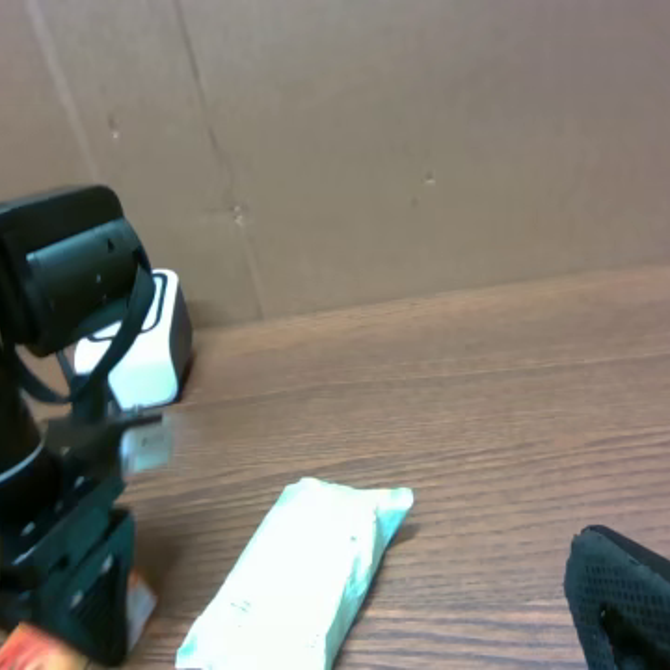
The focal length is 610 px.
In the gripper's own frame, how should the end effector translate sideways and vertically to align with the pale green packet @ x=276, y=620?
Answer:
left 0.3cm, then down 17.0cm
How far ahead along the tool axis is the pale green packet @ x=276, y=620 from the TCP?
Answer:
13.0cm
